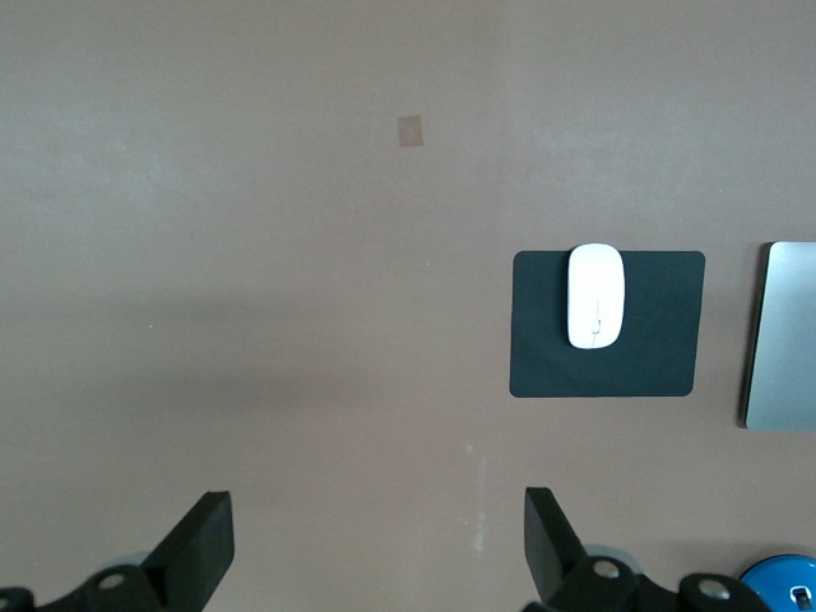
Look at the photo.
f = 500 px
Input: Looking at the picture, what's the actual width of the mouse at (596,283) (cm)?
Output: 5.9
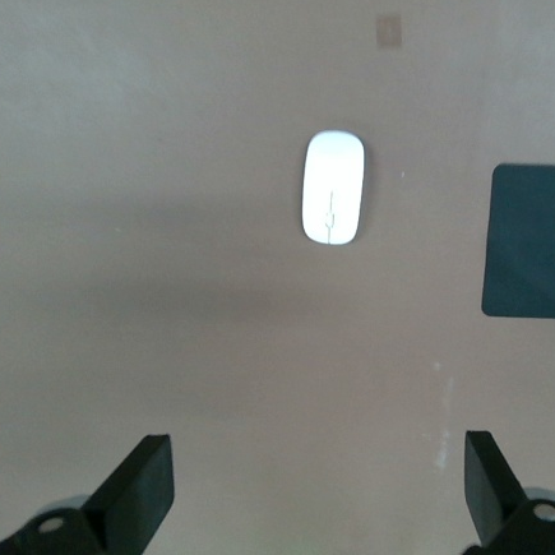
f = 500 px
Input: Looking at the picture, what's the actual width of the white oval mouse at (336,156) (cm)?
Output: 5.8
